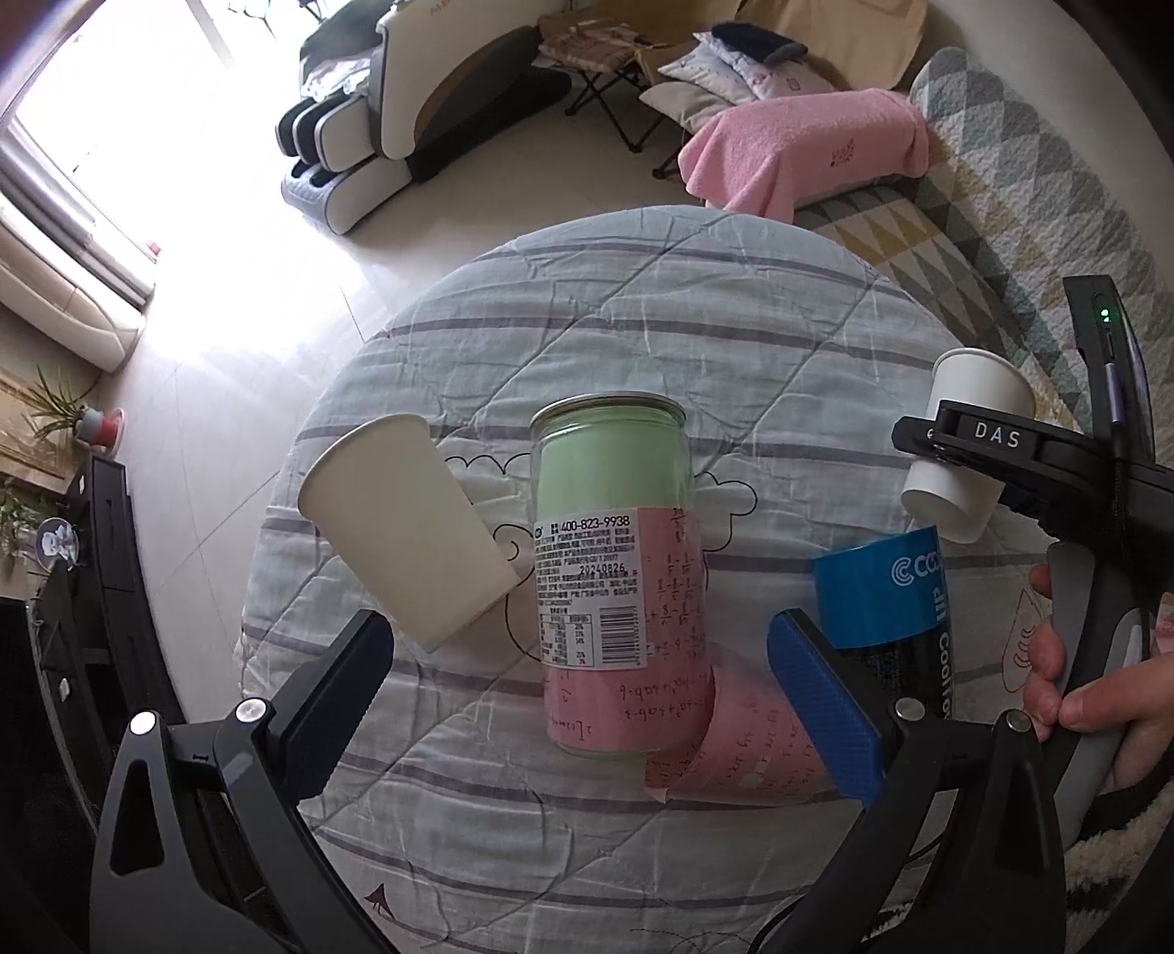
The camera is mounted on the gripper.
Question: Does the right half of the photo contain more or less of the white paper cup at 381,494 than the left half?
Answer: less

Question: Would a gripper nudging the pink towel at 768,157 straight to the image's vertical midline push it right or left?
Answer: left

